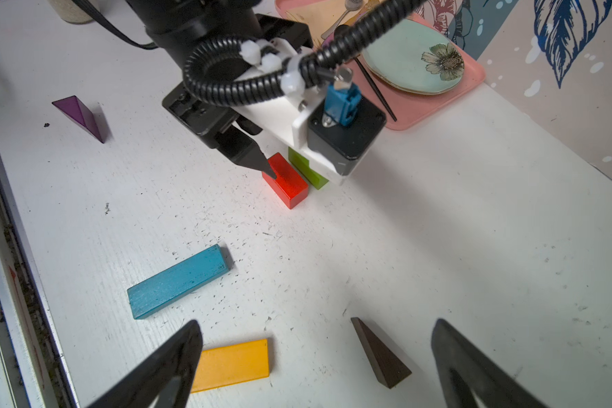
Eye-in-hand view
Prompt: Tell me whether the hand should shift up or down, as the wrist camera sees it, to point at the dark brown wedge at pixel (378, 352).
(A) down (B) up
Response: (A) down

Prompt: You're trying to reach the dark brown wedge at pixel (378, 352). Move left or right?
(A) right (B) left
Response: (A) right

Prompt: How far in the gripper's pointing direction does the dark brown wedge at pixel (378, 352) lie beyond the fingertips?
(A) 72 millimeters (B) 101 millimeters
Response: (A) 72 millimeters

